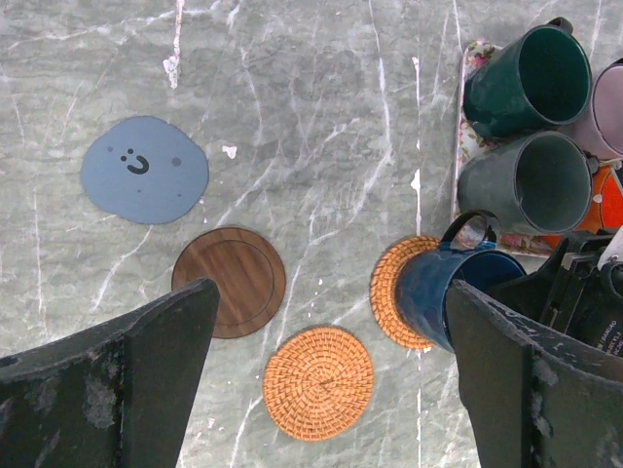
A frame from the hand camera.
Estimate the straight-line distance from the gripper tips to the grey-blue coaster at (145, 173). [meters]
0.242 meters

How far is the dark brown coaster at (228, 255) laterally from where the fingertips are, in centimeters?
9.1 centimeters to the left

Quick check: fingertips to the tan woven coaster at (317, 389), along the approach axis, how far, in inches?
1.8 inches

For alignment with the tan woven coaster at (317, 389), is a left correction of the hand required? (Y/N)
Y

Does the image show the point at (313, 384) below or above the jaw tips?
below

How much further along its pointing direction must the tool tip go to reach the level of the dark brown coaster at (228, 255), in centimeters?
12.2 centimeters

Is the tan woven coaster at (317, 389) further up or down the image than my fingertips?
down

